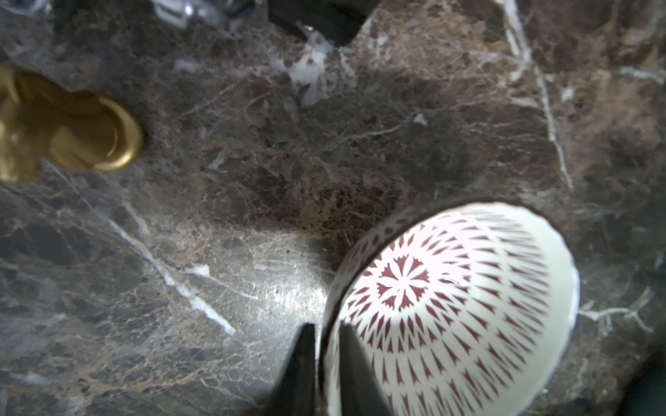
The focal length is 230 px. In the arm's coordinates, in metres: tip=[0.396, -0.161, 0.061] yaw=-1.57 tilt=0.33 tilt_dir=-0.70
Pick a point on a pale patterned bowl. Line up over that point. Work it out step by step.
Pale patterned bowl: pixel (456, 282)
Spot straight below the gripper: (311, 277)
Offset right in the image ≈ 0.081 m
Offset up in the image ≈ -0.002 m
Image right, in the arm's axes = (cos(yaw), sin(yaw)) = (cos(-1.57), sin(-1.57)) = (0.001, -1.000)
Image up, in the arm's axes = (-sin(yaw), cos(yaw)) = (1.000, 0.001)
Move = offset right × image right + offset up × image up = 0.081 × (0.001, -1.000) + (-0.002) × (1.000, 0.001) = (-0.002, -0.081) m
New position = tip + move = (0.396, -0.161) + (-0.002, -0.081) = (0.394, -0.242) m
Distance to move = √((-0.002)² + (-0.081)²) = 0.081 m
Lined up before moving (within 0.02 m)? 0.081 ≥ 0.02, so no
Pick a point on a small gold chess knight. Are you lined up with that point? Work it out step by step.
Small gold chess knight: pixel (75, 129)
Spot straight below the gripper: (311, 277)
Offset right in the image ≈ -0.081 m
Offset up in the image ≈ 0.075 m
Image right, in the arm's axes = (cos(yaw), sin(yaw)) = (cos(-1.57), sin(-1.57)) = (0.001, -1.000)
Image up, in the arm's axes = (-sin(yaw), cos(yaw)) = (1.000, 0.001)
Move = offset right × image right + offset up × image up = -0.081 × (0.001, -1.000) + 0.075 × (1.000, 0.001) = (0.075, 0.081) m
New position = tip + move = (0.396, -0.161) + (0.075, 0.081) = (0.471, -0.080) m
Distance to move = √(0.075² + 0.081²) = 0.110 m
Lined up (within 0.02 m)? 0.110 ≥ 0.02, so no
